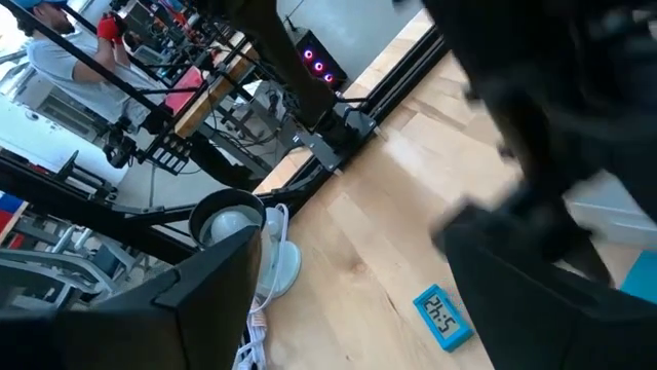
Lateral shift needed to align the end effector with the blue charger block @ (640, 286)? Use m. Should be 0.244 metres right.
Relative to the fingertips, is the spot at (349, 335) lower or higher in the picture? The spot at (349, 335) is lower in the picture.
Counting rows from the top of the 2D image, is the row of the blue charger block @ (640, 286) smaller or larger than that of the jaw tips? The row number is larger for the blue charger block @ (640, 286).
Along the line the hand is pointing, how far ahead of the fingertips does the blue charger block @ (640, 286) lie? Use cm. Estimated 12.8 centimetres.
